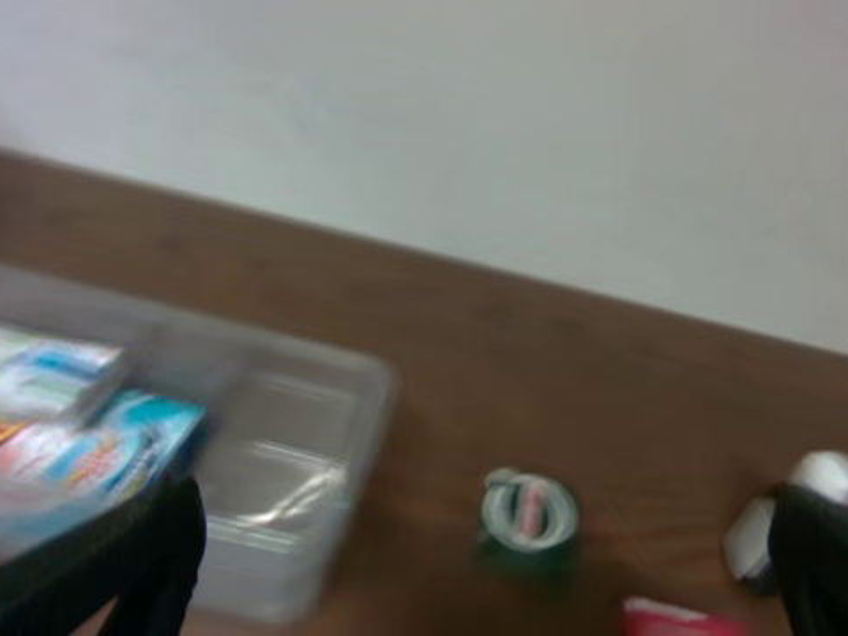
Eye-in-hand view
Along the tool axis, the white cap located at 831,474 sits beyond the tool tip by 20.6 cm.
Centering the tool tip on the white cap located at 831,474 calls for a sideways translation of 21.0 cm right.
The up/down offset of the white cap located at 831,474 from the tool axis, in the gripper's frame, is 16.2 cm down.
